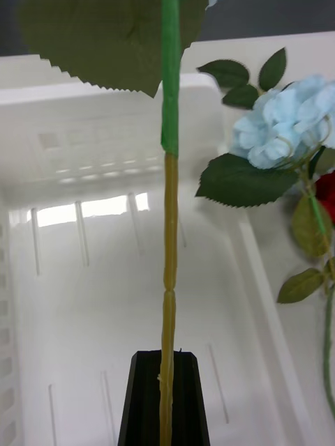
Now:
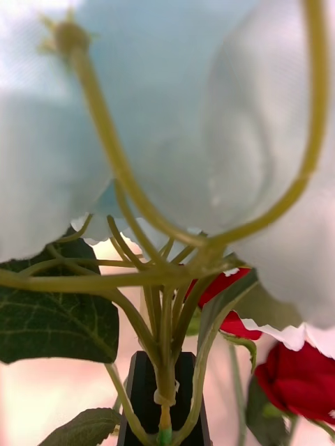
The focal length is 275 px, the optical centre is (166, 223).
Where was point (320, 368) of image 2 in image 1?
out of view
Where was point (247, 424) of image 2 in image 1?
out of view
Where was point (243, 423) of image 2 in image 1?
out of view
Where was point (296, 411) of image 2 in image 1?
out of view
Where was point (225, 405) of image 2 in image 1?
out of view
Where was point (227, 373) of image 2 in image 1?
out of view
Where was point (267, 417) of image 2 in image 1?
out of view
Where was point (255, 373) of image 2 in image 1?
out of view
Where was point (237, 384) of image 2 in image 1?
out of view
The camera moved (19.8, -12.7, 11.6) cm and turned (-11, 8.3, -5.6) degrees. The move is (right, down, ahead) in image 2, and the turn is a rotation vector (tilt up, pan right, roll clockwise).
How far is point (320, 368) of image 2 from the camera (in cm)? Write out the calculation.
Match in image 1: out of view, so can't triangulate
Estimated depth ≈ 24.1 cm
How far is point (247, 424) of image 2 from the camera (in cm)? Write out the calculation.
Match in image 1: out of view, so can't triangulate
Estimated depth ≈ 27.2 cm
